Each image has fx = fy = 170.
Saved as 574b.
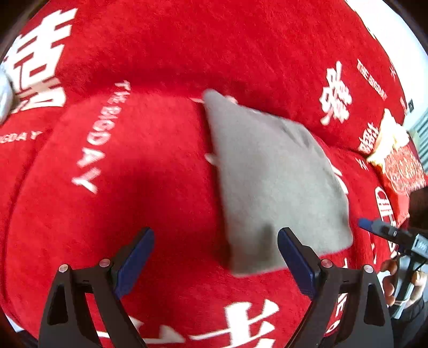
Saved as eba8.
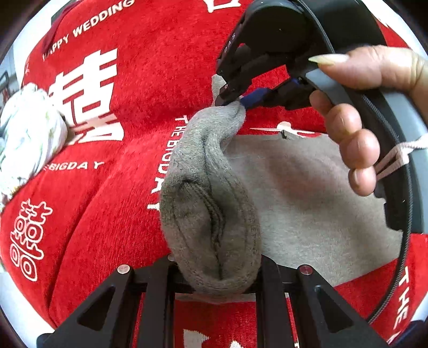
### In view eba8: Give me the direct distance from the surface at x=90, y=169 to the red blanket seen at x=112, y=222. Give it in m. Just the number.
0.19

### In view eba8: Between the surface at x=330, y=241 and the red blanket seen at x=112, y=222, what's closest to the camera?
surface at x=330, y=241

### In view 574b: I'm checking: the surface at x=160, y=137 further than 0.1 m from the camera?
yes

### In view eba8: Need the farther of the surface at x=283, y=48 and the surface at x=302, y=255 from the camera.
surface at x=302, y=255

